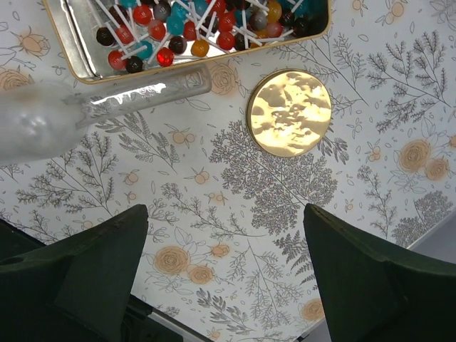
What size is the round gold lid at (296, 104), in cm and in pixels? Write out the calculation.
Physical size ≈ 8.3 cm
Endpoints: (257, 144), (320, 81)
Apparent size = √((320 - 257)² + (144 - 81)²) = 89 px
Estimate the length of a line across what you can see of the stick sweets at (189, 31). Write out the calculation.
Physical size ≈ 1.5 cm
Endpoints: (189, 20), (189, 40)
Apparent size = 40 - 20 = 20 px
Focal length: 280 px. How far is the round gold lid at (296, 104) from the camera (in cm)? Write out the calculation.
Distance from the camera = focal length · physical size / apparent size = 280 · 8.3 / 89 = 26.1 cm
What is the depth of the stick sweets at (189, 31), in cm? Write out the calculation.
Distance from the camera = focal length · physical size / apparent size = 280 · 1.5 / 20 = 21.0 cm
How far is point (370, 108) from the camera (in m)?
0.290
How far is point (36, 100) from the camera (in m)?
0.234
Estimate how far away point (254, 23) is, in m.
0.220
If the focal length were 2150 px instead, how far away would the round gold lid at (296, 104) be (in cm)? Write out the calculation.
Distance from the camera = focal length · physical size / apparent size = 2150 · 8.3 / 89 = 200.5 cm
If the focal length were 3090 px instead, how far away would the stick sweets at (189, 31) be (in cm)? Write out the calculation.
Distance from the camera = focal length · physical size / apparent size = 3090 · 1.5 / 20 = 231.8 cm
